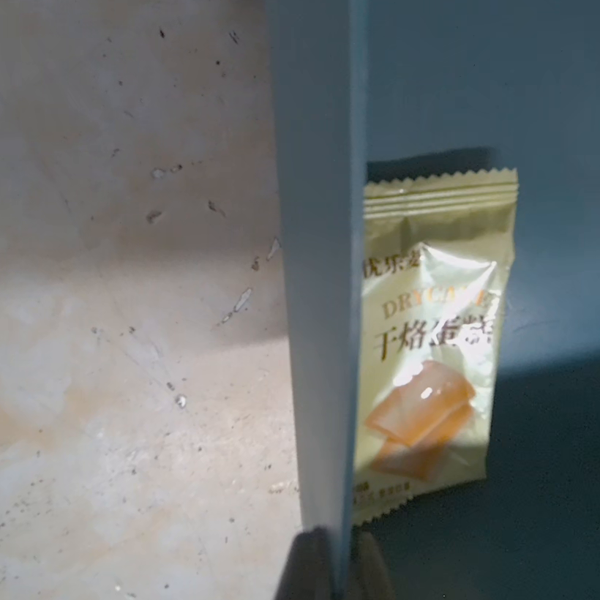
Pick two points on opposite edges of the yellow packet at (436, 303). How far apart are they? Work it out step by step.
Physical size ≈ 7.1 cm
Edges: (429, 491), (441, 175)
Size in pixels = √((441 - 429)² + (491 - 175)²) = 316 px
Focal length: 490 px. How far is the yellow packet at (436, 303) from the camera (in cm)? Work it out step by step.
Depth = focal length · physical size / size in pixels = 490 · 7.1 / 316 = 11.0 cm
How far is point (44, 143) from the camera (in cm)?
16.3
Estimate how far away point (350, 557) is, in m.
0.081
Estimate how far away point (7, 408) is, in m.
0.172
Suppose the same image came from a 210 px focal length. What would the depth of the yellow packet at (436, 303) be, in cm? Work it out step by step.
Depth = focal length · physical size / size in pixels = 210 · 7.1 / 316 = 4.7 cm
